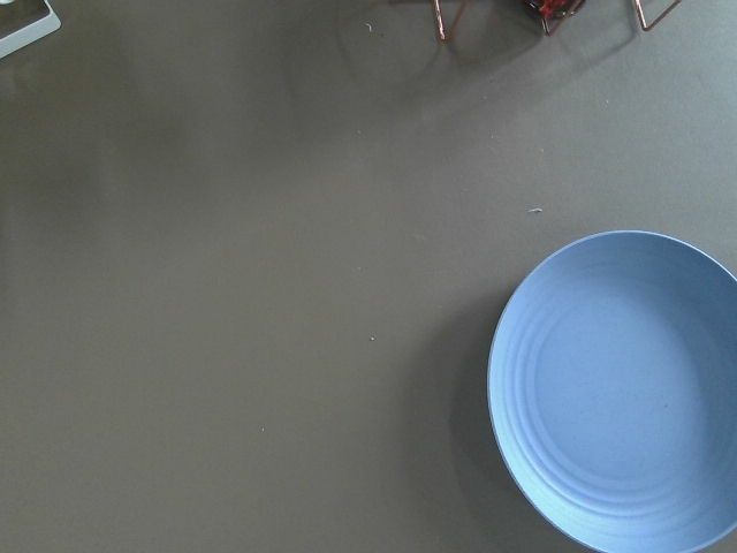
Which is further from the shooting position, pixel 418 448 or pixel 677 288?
pixel 677 288

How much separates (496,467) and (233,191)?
26.9cm

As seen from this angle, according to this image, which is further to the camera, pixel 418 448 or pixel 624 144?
pixel 624 144

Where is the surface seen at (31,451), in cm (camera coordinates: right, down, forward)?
(-21.2, 10.8, 33.6)

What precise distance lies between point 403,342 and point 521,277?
10.3 centimetres

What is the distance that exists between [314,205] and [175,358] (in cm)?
14.2

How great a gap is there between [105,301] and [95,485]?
0.385 feet

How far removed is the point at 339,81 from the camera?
405 mm

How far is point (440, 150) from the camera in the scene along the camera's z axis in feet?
1.34

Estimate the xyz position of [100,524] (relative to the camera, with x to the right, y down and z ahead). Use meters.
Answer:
(-0.168, 0.154, 0.335)

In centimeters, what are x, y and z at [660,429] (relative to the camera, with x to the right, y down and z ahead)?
(21.5, 11.0, 39.4)

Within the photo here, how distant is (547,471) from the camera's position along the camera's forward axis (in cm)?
37.5

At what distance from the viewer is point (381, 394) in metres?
0.37

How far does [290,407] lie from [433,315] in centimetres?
11.9

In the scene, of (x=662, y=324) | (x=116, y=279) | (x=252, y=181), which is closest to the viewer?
(x=116, y=279)

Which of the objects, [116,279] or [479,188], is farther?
[479,188]

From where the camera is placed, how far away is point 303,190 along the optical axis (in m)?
0.39

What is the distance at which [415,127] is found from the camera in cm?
40.8

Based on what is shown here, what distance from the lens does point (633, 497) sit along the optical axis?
14.94 inches

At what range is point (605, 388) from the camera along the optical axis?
39.5cm

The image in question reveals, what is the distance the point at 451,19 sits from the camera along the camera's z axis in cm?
42.7

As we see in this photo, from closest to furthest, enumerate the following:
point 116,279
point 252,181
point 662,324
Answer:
point 116,279 → point 252,181 → point 662,324

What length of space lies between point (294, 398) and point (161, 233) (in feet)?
0.48
